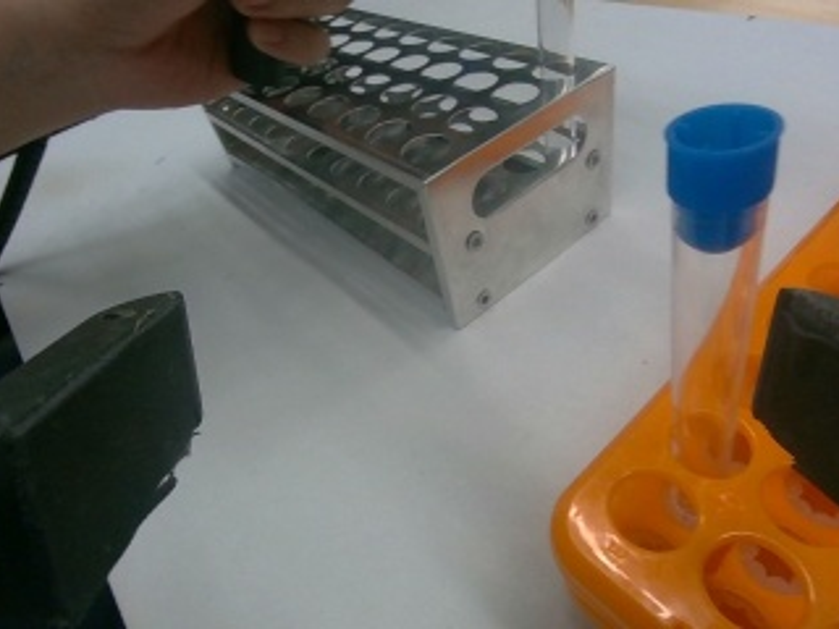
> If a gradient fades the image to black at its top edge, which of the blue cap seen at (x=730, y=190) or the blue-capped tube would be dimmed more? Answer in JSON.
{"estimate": "the blue cap"}
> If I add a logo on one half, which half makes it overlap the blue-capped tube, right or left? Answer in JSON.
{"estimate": "right"}
